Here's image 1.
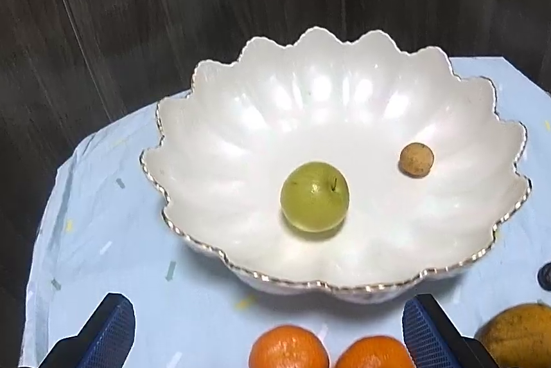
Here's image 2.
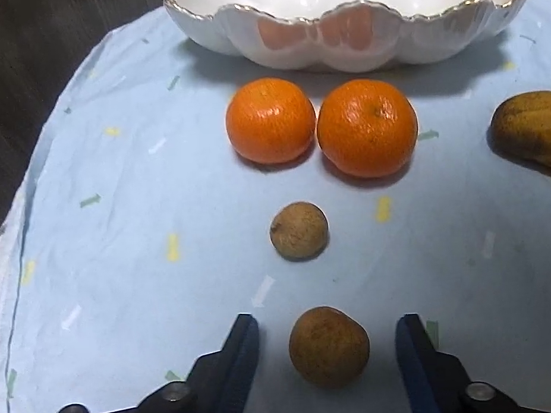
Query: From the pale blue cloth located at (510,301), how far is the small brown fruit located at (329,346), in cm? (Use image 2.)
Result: Approximately 7.6 cm.
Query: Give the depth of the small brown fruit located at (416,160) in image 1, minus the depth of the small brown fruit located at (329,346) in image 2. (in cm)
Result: 19.6 cm.
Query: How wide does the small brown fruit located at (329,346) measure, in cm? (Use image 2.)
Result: Approximately 2.6 cm.
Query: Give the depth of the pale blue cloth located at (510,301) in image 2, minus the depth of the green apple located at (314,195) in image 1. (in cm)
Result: -12.6 cm.
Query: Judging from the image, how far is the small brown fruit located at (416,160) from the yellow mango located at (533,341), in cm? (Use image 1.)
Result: Approximately 17.1 cm.
